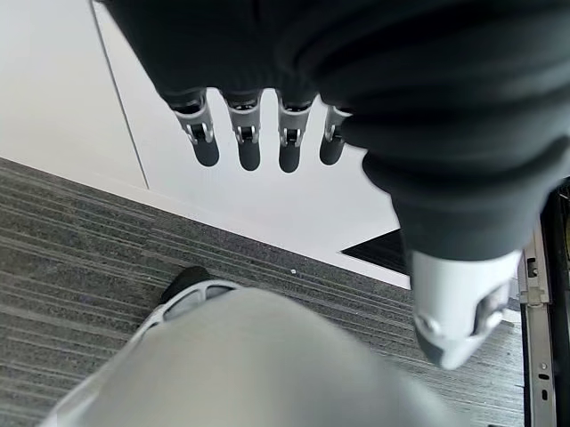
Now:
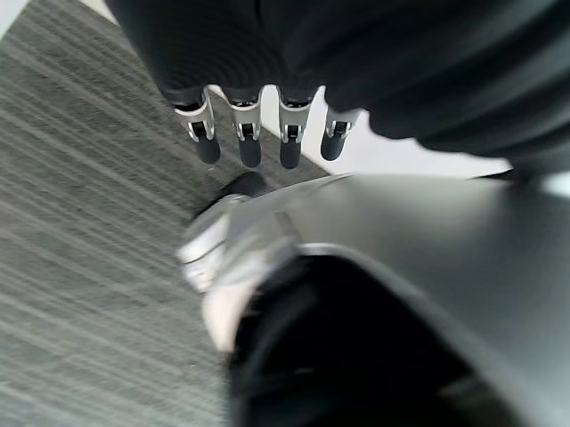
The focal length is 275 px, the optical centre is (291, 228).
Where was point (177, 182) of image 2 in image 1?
[113, 303]
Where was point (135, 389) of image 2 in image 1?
out of view
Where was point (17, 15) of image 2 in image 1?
out of view
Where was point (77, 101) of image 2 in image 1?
out of view
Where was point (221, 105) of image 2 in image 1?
[148, 213]
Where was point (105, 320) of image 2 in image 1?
out of view
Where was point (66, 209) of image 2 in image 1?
out of view
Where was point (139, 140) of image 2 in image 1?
[63, 270]
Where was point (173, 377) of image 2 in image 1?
out of view
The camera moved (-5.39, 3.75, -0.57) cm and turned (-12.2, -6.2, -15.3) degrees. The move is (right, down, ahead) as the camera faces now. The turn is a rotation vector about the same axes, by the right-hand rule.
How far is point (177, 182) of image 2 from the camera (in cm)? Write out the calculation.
In image 1: (113, 303)
Lens distortion: small
Without the rotation = (113, 303) rotated by (12.2, 6.2, 15.3) degrees = (150, 199)
Shift in x = 150 - 177 = -27 px
Pixels from centre = 150 - 291 = -141 px
Depth = (focal length · move right - pixels from centre · move ahead) / shift = (275 · (-5.39) - (-141) · (-0.57)) / (-27) = (-1482.25 - 80.37) / (-27) = -1562.62 / (-27) = 57.9 cm
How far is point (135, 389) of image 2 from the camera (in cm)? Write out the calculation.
In image 1: out of view, so can't triangulate
Depth by eye ≈ 57.4 cm
